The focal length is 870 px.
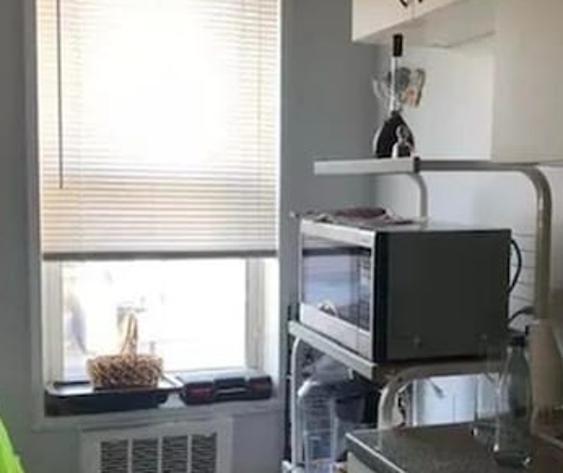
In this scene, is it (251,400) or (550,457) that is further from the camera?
(251,400)

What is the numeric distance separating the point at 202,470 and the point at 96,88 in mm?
1331

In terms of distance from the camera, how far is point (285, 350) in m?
3.08

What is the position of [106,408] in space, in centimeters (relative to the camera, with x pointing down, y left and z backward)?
(58, 58, -291)

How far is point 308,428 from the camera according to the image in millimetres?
2485

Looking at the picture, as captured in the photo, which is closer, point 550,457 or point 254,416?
point 550,457

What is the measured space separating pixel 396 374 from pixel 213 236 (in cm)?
129

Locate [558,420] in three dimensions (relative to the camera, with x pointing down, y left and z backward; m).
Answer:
(0.38, -0.58, -1.79)

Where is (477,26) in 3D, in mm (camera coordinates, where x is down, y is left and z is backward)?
(-533, -500, -2241)

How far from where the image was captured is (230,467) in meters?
3.04

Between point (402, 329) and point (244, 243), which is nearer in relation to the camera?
point (402, 329)

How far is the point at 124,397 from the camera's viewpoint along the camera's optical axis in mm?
2924

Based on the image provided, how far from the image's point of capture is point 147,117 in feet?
9.64

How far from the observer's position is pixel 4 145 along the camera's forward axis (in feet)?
9.18

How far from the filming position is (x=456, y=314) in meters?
1.93

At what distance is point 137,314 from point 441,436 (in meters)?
1.53

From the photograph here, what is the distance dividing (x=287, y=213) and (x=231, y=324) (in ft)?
1.51

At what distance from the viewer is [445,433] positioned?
1821 mm

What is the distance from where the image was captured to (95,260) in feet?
9.54

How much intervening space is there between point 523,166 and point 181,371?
1674 millimetres

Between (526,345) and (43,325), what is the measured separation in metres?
1.68
